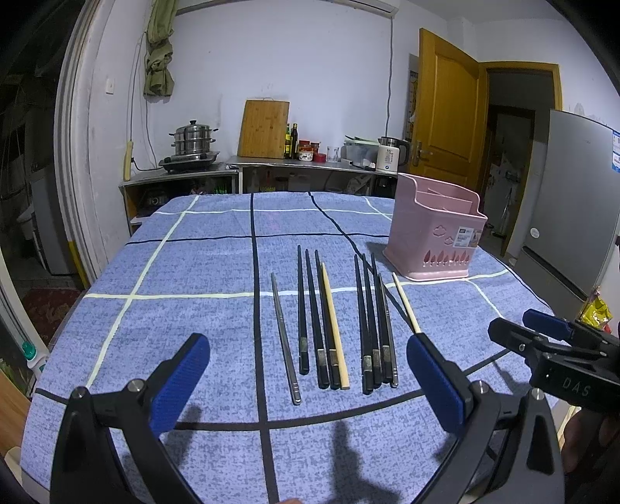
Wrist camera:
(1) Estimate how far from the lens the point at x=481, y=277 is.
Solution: 340 millimeters
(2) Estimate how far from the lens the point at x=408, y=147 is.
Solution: 1300 millimeters
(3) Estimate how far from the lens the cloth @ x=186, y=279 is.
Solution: 277 millimeters
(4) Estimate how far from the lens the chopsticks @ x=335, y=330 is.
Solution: 229 millimeters
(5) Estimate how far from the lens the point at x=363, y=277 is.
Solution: 318 millimeters
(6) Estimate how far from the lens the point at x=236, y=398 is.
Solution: 155 millimeters
